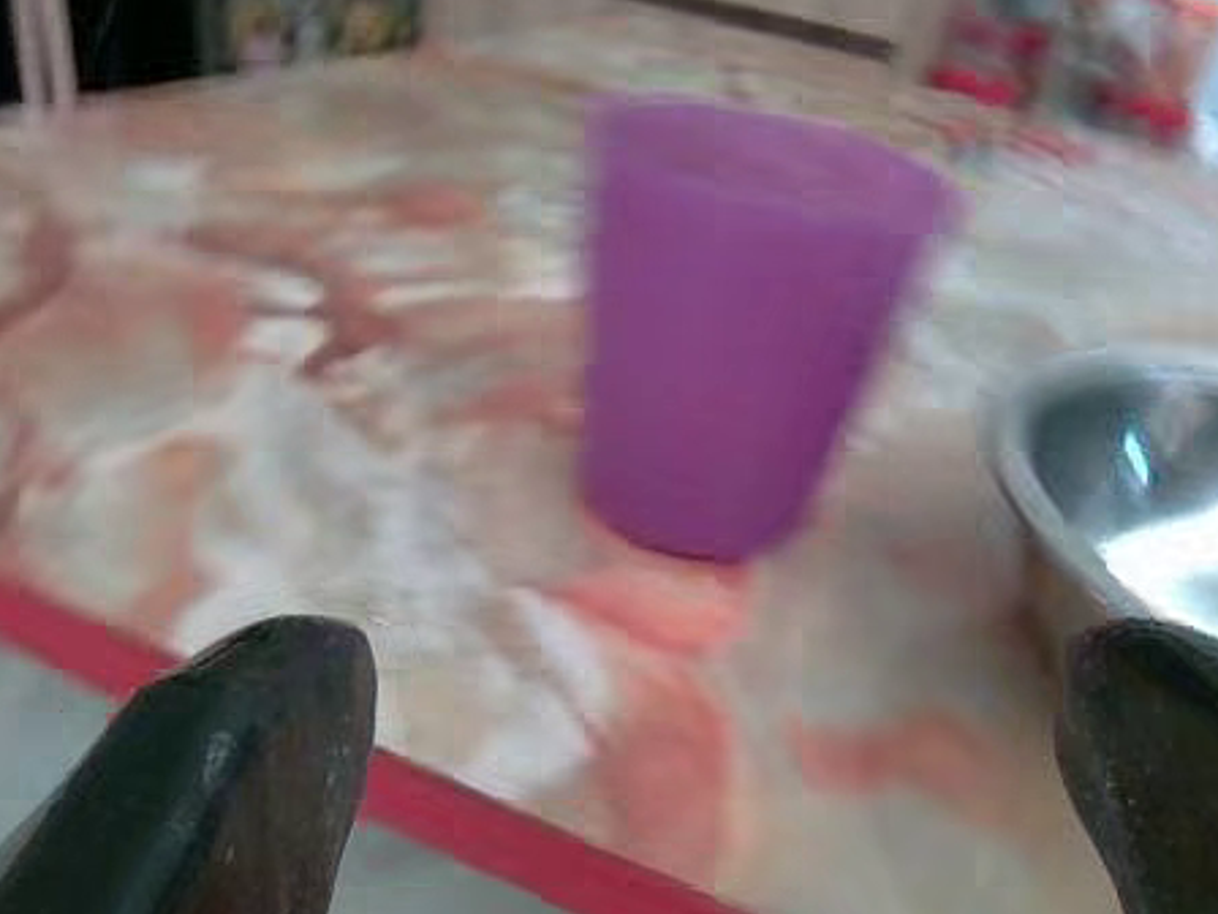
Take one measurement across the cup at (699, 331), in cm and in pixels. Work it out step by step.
Real size ≈ 5.9 cm
Edge pixels: (588, 327), (884, 339)
Apparent size = √((884 − 588)² + (339 − 327)²) = 296 px
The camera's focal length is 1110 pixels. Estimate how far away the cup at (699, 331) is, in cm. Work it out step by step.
Distance = focal length × real size ÷ apparent size = 1110 × 5.9 ÷ 296 = 22.1 cm
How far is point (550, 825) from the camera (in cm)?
17.6
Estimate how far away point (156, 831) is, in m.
0.063
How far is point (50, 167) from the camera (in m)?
0.377
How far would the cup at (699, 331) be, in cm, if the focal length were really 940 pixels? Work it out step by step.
Distance = focal length × real size ÷ apparent size = 940 × 5.9 ÷ 296 = 18.7 cm
